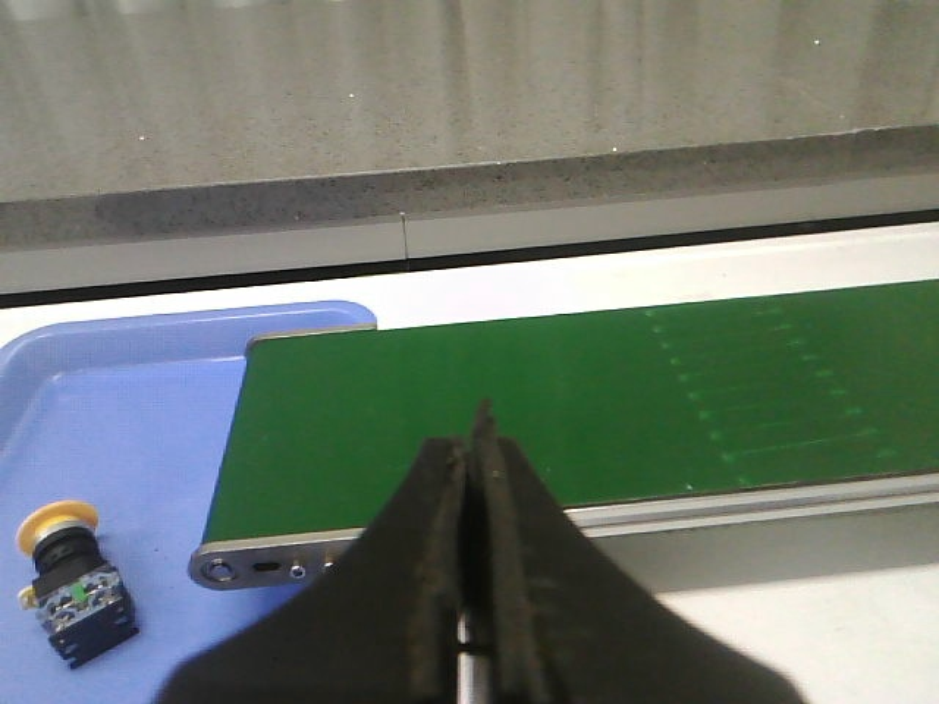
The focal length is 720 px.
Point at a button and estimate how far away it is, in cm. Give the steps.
Location: (65, 577)
Edges: (40, 509), (98, 655)
Size in pixels = √((98 − 40)² + (655 − 509)²) = 157 px
Physical size ≈ 8.2 cm
Distance = focal length × physical size ÷ size in pixels = 720 × 8.2 ÷ 157 = 37.6 cm
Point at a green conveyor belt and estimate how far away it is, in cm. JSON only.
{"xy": [587, 409], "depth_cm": 37.5}
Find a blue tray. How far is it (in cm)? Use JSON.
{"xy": [147, 424], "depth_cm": 47.5}
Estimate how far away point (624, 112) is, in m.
0.652
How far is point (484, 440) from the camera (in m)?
0.118
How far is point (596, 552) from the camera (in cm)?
8.2
